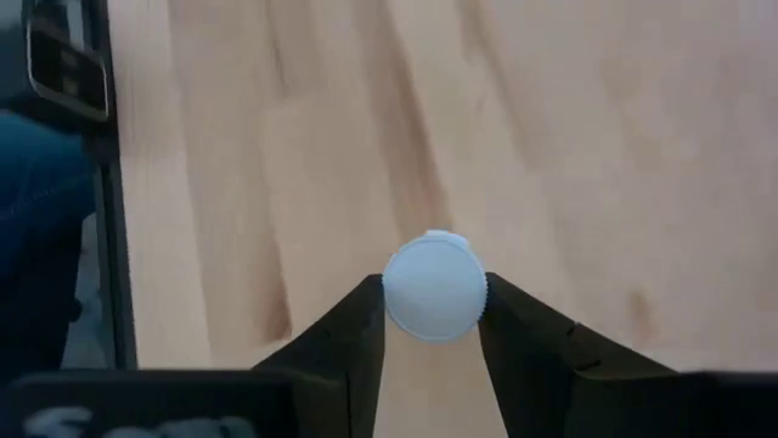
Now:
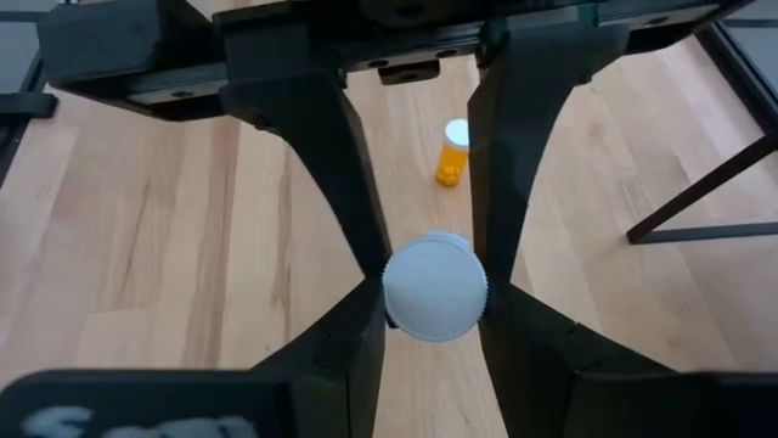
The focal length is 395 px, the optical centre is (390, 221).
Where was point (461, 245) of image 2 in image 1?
moved
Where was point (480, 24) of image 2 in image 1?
moved
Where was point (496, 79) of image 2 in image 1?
moved
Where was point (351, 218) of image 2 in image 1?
moved
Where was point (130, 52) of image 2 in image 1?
moved
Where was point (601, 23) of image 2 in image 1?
out of view
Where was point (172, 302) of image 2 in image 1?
[347, 81]
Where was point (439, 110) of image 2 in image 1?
out of view
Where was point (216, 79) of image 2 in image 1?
out of view
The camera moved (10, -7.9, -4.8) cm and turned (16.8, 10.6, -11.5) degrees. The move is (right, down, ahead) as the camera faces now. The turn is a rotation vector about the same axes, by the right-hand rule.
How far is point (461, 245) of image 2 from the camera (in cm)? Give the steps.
Match in image 1: it moved, so can't triangulate
Estimated depth ≈ 9.9 cm
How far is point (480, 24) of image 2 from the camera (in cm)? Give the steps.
Match in image 1: it moved, so can't triangulate
Estimated depth ≈ 10.8 cm
